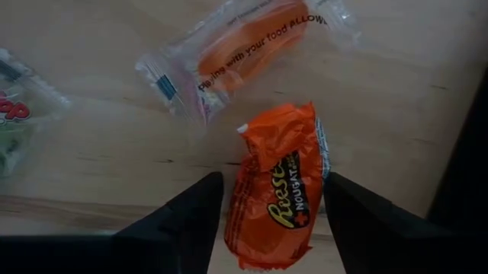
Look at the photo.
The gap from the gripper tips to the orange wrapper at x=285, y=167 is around 19 mm.
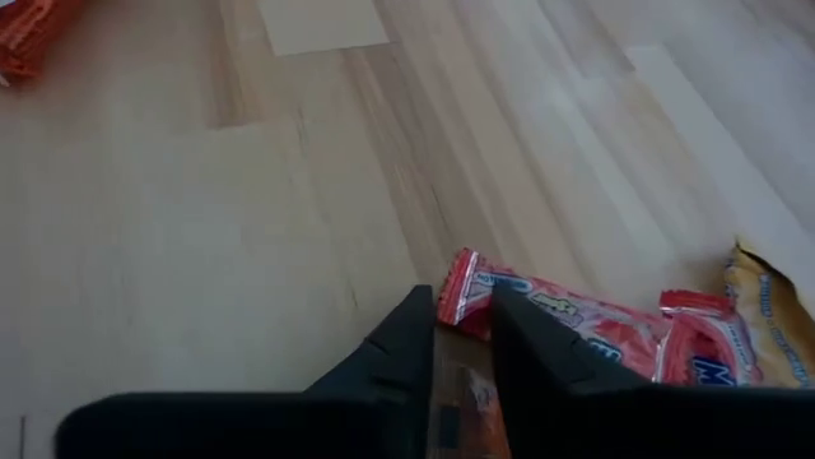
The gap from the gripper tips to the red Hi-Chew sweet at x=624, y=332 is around 43 mm.
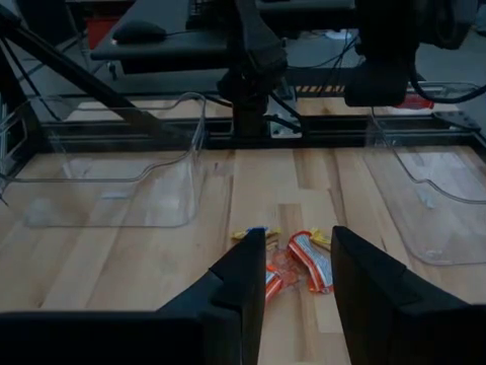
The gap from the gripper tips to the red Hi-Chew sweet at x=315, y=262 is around 247 mm.
